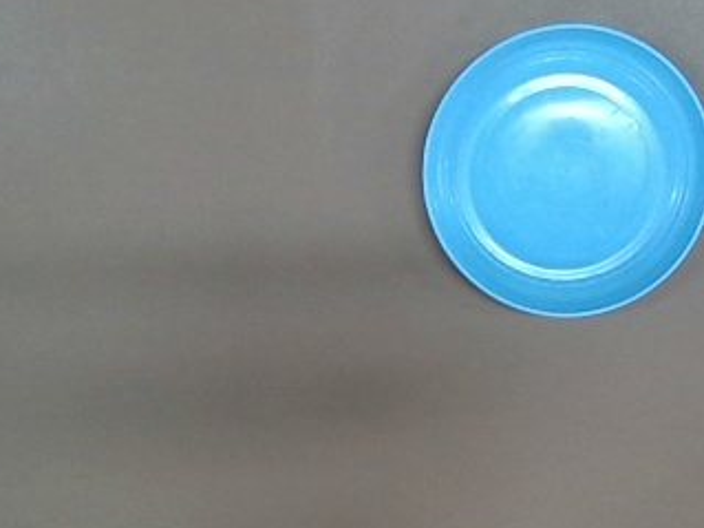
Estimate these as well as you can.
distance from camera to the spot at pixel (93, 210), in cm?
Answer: 65.2
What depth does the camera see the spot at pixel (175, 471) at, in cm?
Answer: 67.9
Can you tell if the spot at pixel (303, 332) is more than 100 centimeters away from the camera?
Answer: no
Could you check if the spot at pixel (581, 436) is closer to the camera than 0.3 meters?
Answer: no
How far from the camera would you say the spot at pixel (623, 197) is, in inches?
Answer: 22.8
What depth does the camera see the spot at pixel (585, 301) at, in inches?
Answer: 22.9
